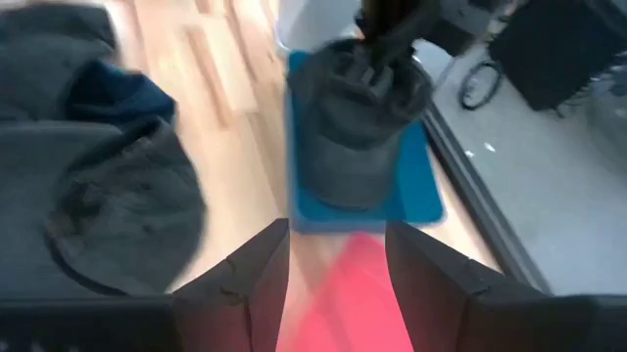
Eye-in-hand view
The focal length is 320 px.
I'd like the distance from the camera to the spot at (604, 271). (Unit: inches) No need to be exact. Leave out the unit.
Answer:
65
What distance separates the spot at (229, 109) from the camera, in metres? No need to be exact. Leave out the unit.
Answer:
0.45
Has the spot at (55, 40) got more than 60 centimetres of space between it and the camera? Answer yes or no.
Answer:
no
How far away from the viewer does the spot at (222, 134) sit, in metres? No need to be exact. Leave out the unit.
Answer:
0.43
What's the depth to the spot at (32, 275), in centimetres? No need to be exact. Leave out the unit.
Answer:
27
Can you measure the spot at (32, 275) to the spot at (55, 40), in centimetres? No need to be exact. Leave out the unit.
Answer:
24
